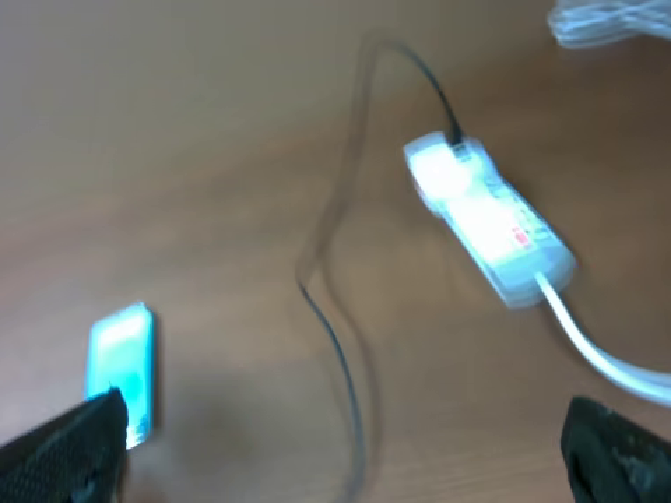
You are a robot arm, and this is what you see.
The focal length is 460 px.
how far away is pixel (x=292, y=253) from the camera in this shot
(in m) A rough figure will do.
0.49 m.
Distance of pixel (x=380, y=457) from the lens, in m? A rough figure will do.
0.32 m.
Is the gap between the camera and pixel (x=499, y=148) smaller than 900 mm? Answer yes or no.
Yes.
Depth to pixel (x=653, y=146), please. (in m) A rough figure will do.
0.44 m.
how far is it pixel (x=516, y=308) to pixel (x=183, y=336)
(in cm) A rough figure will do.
32 cm.
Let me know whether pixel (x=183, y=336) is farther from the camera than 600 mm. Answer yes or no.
No.
